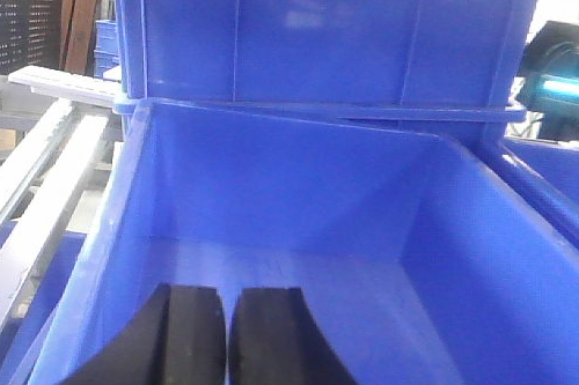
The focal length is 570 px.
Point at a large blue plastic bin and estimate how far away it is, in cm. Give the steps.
Position in the image: (261, 20)
Edge pixels: (117, 16), (528, 27)
Span in pixels = sqrt((528 - 117)**2 + (27 - 16)**2) = 411 px
Actual span ~ 43.5 cm
Distance from the camera = focal length * actual span / span in pixels = 570 * 43.5 / 411 = 60.3 cm
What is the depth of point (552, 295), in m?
0.418
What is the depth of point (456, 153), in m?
0.577
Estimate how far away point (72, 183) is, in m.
0.724
